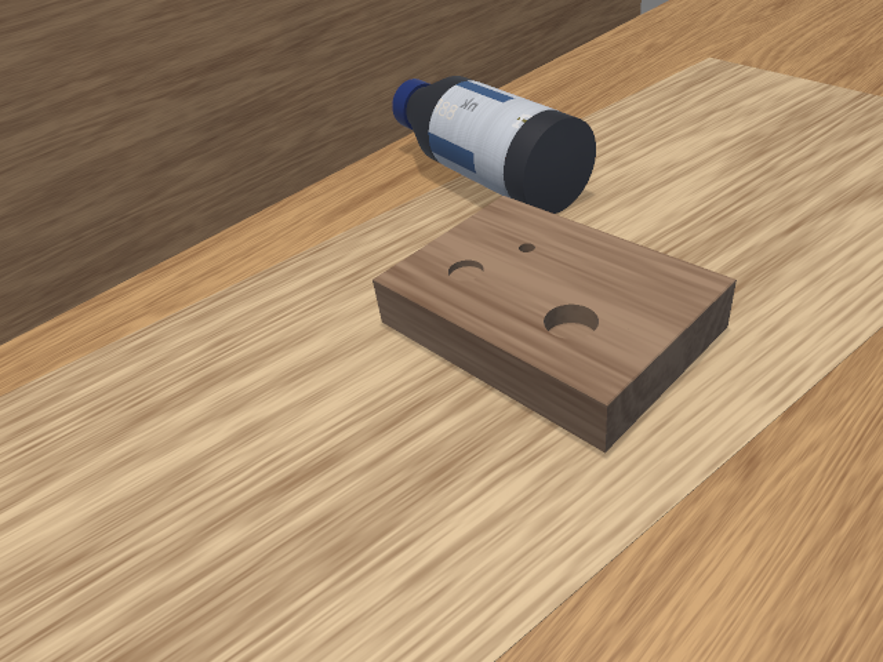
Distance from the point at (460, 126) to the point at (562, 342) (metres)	0.168
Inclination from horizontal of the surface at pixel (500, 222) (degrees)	0
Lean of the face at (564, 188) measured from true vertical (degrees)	0
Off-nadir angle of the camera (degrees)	50
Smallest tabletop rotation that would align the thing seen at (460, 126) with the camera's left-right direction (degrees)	54
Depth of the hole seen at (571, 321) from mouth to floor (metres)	0.009
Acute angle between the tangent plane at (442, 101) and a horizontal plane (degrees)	36
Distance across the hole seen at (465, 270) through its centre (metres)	0.015
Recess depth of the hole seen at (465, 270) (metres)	0.003
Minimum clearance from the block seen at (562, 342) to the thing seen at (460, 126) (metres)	0.010
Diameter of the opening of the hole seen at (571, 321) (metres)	0.021
